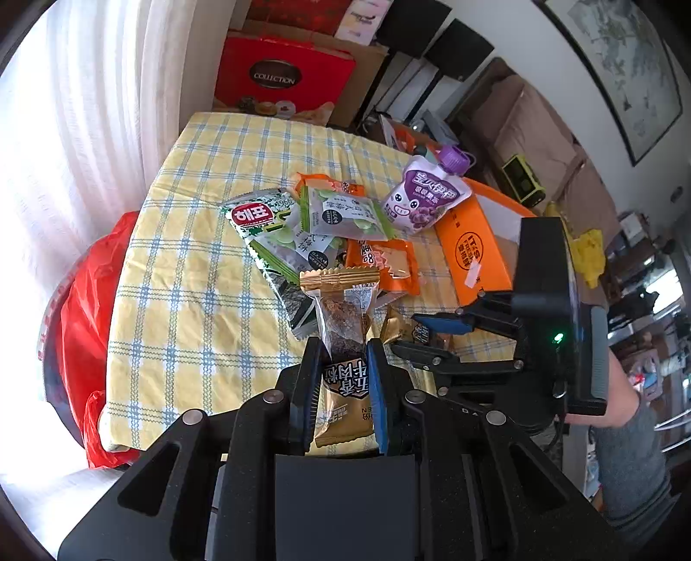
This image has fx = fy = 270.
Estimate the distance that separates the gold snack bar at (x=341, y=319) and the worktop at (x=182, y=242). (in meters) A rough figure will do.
0.17
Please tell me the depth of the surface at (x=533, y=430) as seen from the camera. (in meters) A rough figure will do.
0.11
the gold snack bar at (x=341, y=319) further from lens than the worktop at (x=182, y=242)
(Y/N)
N
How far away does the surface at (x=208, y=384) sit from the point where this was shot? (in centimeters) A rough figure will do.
16
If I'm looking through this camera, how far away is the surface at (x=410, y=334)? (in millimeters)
217
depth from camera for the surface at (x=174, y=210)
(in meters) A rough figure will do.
0.21
